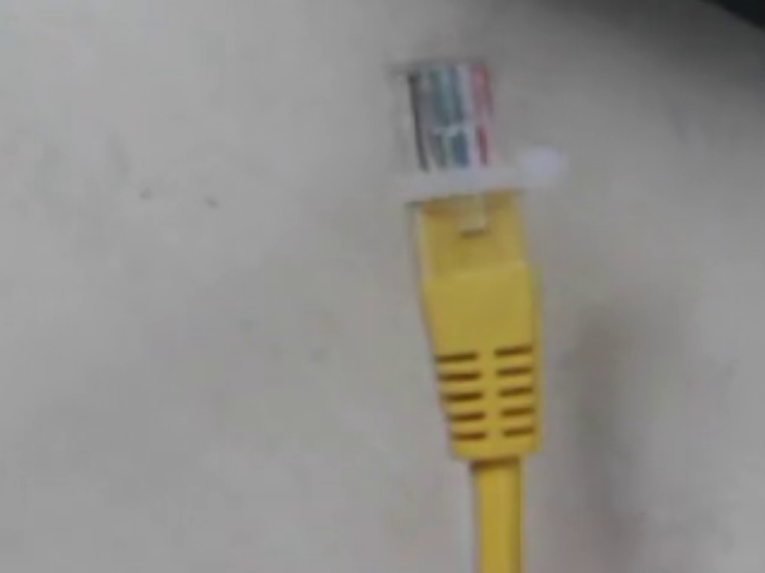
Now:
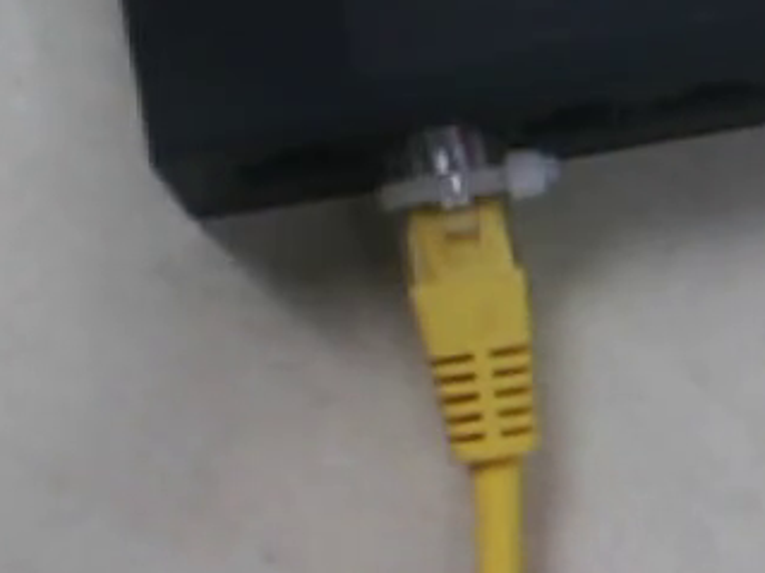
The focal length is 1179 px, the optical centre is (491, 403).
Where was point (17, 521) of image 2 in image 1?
[299, 267]
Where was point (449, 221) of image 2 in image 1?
moved
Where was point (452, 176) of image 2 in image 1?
moved
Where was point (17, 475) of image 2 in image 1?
[300, 229]
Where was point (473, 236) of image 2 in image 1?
moved
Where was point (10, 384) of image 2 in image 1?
[296, 153]
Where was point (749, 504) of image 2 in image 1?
out of view
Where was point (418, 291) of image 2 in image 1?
moved
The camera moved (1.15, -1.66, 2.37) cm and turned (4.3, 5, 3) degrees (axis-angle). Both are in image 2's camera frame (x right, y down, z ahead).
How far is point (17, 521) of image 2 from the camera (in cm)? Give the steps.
Match in image 1: (299, 267)
Lens distortion: small
Without the rotation = (299, 267) rotated by (-4.3, -5, -3) degrees = (188, 367)
Shift in x = 188 - 17 = 171 px
Pixels from centre = 188 - 491 = -303 px
Depth = (focal length * move right - pixels from centre * move ahead) / shift = (1179 * 1.15 - (-303) * 2.37) / 171 = (1355.85 - (-718.11)) / 171 = 2073.96 / 171 = 12.1 cm
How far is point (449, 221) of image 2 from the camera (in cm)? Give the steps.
Match in image 1: it moved, so can't triangulate
Depth by eye: about 11.1 cm
